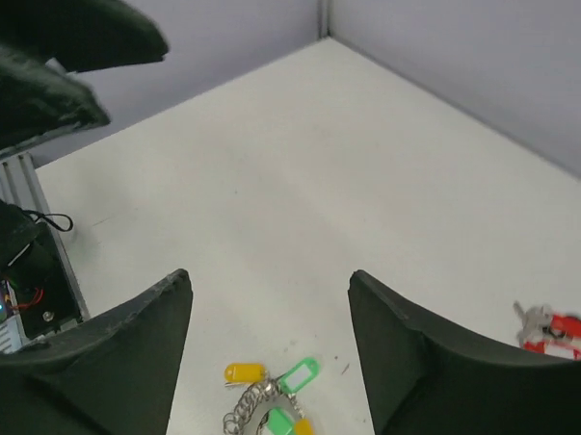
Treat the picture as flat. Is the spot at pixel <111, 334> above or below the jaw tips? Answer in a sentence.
The spot at pixel <111, 334> appears below the jaw tips in the picture.

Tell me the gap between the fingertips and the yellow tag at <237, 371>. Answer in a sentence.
The Euclidean distance from the gripper fingertips to the yellow tag at <237, 371> is 32.3 cm.

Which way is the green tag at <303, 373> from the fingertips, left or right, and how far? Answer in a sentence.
The left/right gap between the gripper fingers and the green tag at <303, 373> measures 3.5 cm to the right.

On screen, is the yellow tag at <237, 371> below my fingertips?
Yes.

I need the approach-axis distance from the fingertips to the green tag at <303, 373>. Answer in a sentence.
The approach depth from the fingertips to the green tag at <303, 373> is about 6.5 cm.

